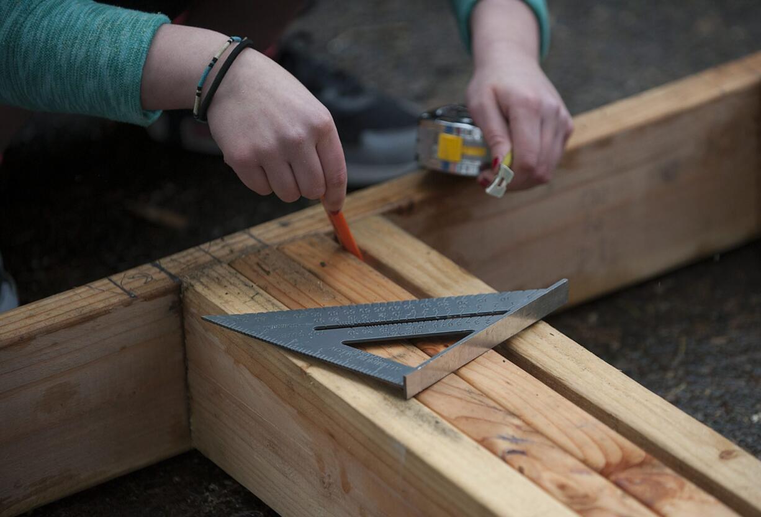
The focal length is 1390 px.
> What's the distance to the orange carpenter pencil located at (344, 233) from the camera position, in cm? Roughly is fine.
97 cm
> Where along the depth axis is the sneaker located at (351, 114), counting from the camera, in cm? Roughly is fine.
134 cm
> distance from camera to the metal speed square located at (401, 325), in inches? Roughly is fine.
35 in
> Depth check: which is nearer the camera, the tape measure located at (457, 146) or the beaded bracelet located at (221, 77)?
The beaded bracelet
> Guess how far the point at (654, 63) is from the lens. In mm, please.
1627 mm
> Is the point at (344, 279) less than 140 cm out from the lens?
Yep
